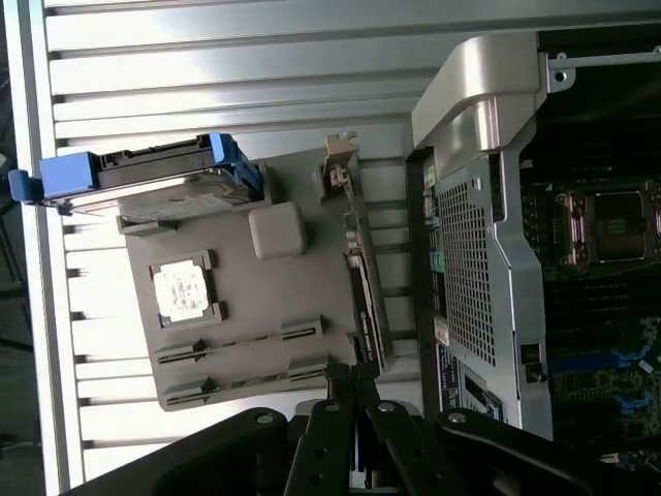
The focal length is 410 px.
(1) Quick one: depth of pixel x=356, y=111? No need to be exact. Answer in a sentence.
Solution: The photo places pixel x=356, y=111 at a depth of 37 centimetres.
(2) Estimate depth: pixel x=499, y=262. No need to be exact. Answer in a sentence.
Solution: By my estimate, pixel x=499, y=262 is 22 centimetres from the camera.
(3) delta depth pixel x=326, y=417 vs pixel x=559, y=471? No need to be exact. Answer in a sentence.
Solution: The front-to-back separation from pixel x=559, y=471 back to pixel x=326, y=417 is 2 centimetres.
